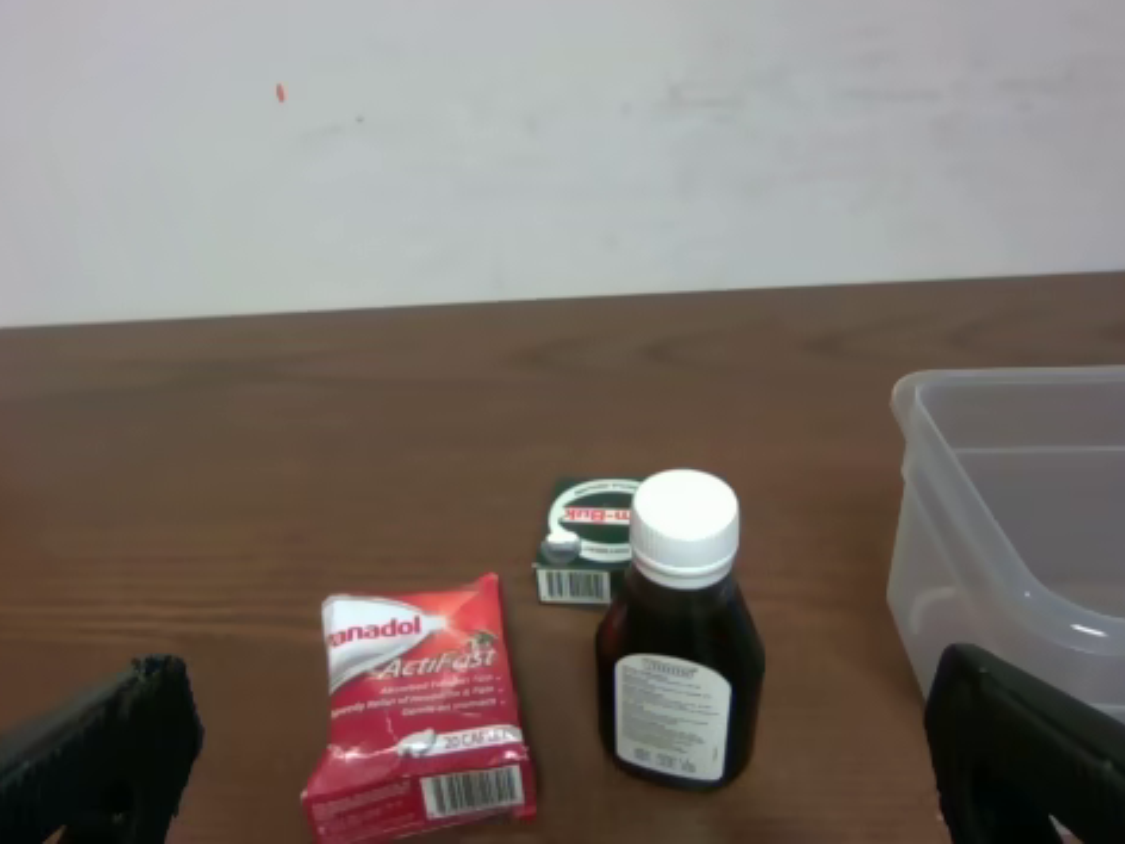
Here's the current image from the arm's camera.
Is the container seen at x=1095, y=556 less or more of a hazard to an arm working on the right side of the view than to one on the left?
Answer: more
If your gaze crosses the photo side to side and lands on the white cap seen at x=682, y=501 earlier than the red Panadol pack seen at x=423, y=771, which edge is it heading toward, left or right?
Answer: left
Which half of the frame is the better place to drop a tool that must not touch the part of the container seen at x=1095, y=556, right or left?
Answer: left
